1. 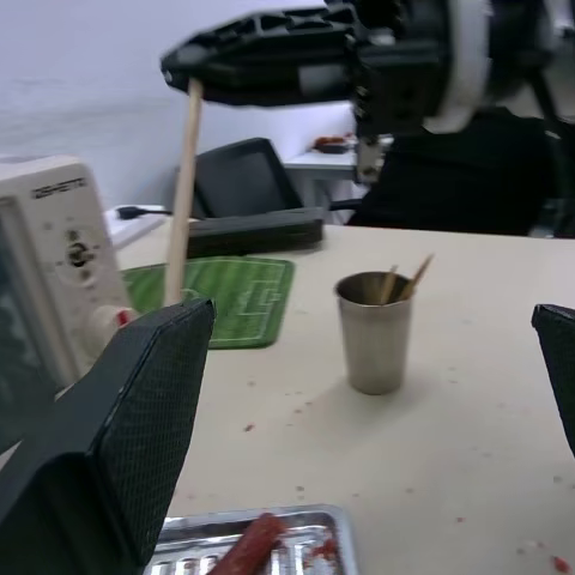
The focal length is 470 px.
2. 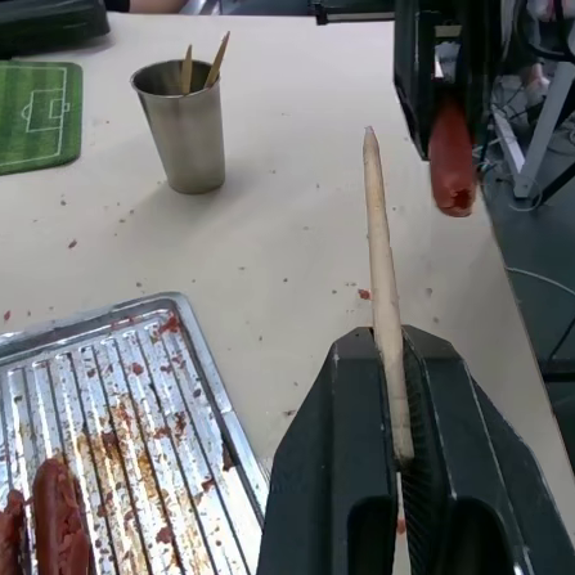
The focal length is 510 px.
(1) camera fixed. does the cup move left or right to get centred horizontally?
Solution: right
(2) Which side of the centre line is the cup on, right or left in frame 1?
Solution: right
